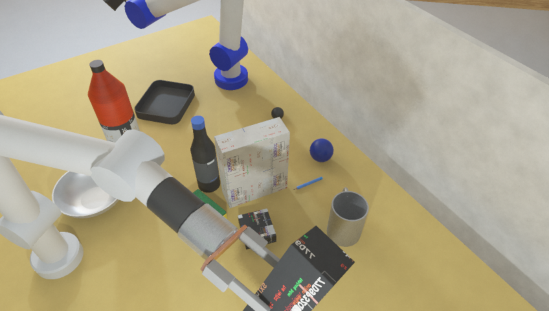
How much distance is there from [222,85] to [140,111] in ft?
0.905

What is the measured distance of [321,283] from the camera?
0.499 meters

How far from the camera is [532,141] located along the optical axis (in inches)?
32.14

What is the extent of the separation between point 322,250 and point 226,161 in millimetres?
416

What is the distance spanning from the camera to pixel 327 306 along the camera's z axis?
0.852 meters

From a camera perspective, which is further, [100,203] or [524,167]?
[100,203]

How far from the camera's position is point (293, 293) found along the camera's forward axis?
53.0 cm

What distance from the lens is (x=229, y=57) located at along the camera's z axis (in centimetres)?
124.2

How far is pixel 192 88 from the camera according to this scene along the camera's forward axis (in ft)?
4.326

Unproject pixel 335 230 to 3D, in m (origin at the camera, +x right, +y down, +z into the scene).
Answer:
(0.140, 0.173, 0.919)

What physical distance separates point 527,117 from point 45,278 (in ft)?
3.524

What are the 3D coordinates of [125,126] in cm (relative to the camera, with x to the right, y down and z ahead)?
(-37.7, -7.4, 101.2)

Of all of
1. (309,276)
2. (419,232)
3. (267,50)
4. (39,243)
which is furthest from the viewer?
(267,50)

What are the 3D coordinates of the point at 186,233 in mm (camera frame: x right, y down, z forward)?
(-129, 114, 586)

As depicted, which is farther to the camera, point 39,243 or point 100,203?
point 100,203

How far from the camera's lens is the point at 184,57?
4.832 feet

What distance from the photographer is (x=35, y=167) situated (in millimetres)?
1110

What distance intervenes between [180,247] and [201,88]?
1.968ft

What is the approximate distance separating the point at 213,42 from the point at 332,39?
52.2 centimetres

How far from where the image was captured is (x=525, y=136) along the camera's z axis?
82.5 cm

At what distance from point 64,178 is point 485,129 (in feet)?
3.375

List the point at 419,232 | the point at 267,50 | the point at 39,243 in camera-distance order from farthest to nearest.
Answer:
the point at 267,50 → the point at 419,232 → the point at 39,243
